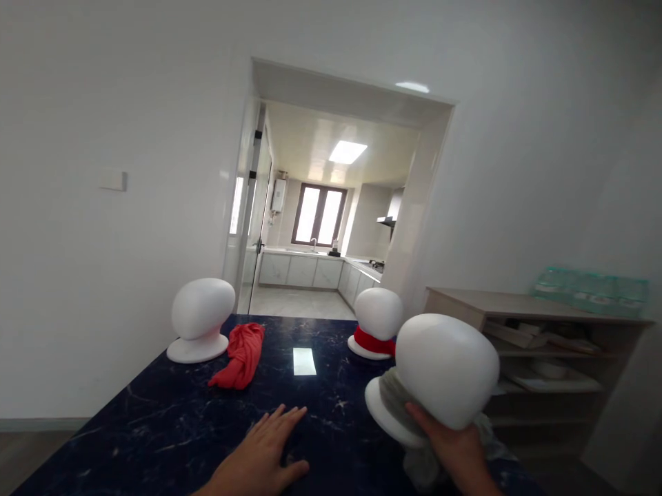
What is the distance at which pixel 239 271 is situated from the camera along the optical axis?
3.899 ft

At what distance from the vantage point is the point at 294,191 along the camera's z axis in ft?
12.026

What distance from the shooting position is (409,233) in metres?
1.088

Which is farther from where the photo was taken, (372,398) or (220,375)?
(220,375)

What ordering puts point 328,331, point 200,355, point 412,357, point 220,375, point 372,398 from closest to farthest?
point 412,357, point 372,398, point 220,375, point 200,355, point 328,331

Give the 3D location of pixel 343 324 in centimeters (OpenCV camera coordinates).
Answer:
(6.0, 47.4, 99.9)

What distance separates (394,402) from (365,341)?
32.3 centimetres

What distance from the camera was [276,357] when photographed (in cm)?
65.7

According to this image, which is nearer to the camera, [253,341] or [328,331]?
[253,341]

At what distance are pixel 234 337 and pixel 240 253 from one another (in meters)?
0.635

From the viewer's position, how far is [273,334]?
0.791 meters

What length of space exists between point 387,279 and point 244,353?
86.6 cm

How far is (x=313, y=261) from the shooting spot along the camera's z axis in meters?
4.045

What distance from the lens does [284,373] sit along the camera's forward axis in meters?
0.593

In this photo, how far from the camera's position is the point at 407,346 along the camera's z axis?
1.386 feet

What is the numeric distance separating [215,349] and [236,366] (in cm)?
14.3

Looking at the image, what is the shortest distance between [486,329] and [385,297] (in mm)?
716

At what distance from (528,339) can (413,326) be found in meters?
0.987

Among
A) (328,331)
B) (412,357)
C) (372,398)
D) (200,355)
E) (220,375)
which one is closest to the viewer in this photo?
(412,357)

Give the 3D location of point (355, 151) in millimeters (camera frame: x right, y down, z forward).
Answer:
(233, -1217, 2130)

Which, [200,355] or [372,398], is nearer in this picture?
[372,398]

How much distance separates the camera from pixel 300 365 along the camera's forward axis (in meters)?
2.949

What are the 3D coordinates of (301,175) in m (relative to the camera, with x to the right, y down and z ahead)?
(-0.469, -1.499, 3.437)
